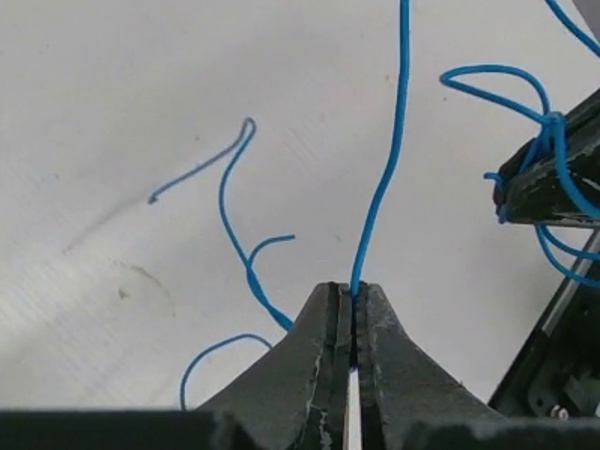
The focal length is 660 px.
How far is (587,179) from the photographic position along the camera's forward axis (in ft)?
0.569

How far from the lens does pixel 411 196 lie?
18.39 inches

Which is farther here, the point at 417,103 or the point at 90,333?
the point at 417,103

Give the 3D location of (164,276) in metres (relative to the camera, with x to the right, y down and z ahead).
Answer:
(-0.074, 0.028, 0.371)

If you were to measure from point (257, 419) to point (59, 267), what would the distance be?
29.5 centimetres

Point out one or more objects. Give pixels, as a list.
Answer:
- blue cable (400, 77)

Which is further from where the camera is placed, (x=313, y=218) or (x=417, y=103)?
(x=417, y=103)

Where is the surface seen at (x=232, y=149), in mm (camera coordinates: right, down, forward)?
(-41, -46, 405)

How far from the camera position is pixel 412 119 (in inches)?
18.95

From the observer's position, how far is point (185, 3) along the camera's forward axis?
1.335 ft

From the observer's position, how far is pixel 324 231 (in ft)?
1.399

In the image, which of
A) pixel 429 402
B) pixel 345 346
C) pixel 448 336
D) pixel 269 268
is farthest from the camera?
pixel 448 336

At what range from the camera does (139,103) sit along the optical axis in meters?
0.382

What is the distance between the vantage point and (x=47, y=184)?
13.78 inches

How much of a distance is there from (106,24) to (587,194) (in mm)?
298

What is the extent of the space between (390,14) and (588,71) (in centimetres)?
23.8

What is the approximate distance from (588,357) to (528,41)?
0.911 ft

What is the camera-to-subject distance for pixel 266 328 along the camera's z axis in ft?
1.297
